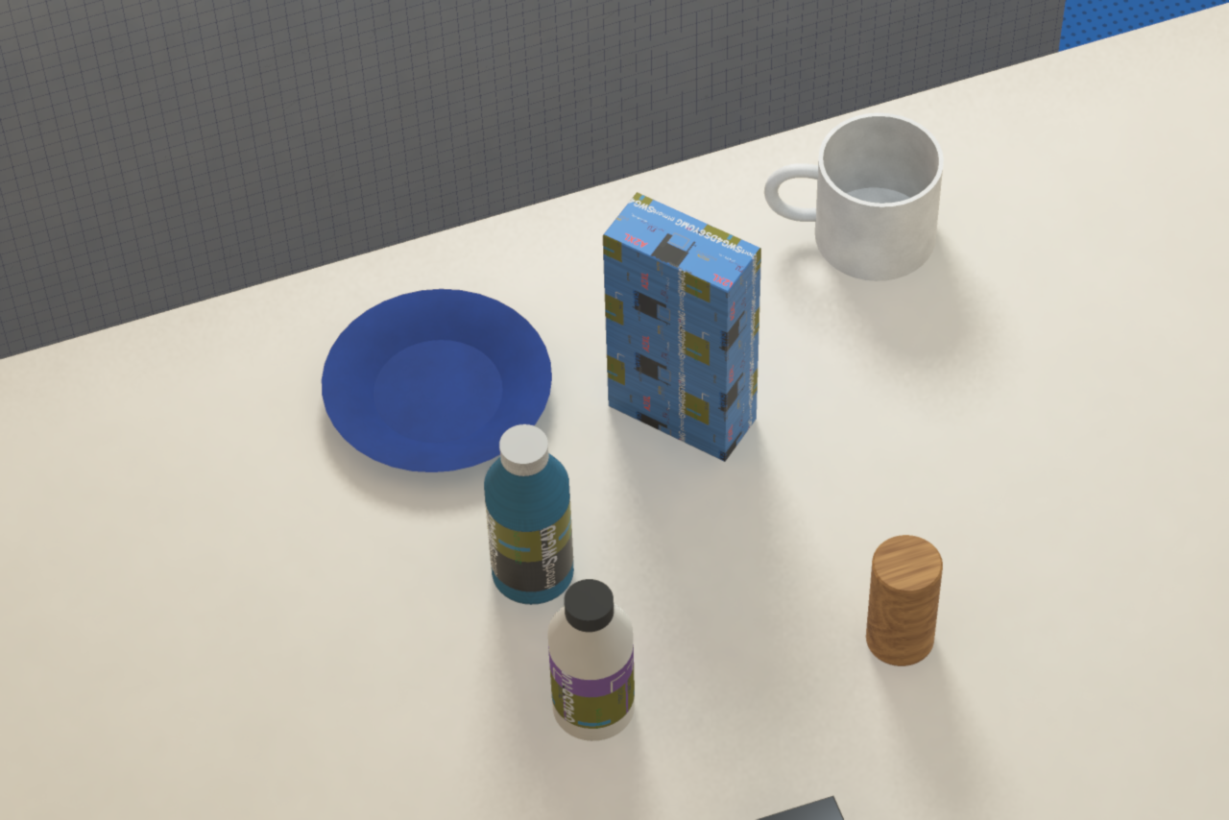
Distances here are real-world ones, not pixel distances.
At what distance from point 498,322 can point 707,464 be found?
18.1 centimetres

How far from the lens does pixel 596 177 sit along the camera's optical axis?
8.655ft

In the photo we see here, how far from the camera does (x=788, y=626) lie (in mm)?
2006

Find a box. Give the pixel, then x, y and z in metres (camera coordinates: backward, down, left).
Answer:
(682, 325), at (-1.993, -0.054, -0.043)

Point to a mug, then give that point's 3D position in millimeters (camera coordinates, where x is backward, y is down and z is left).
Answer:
(871,196), at (-2217, -152, -183)

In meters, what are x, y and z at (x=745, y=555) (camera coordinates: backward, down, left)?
(-2.039, 0.095, -0.086)

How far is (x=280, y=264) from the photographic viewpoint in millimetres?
2580

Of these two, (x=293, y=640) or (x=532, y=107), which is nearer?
(x=293, y=640)

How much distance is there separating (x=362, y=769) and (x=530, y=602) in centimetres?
16.0

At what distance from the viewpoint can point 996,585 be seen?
2022 millimetres

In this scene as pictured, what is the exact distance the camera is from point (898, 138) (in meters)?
2.176

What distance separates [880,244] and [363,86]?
510mm

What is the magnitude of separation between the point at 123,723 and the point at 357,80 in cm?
66.6

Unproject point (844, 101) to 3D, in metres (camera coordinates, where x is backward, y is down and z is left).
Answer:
(-2.678, -0.265, -0.198)

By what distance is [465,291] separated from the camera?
2154 mm

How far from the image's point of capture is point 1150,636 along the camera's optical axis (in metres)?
1.996

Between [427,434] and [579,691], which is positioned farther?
[427,434]

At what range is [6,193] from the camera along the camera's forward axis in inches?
94.57
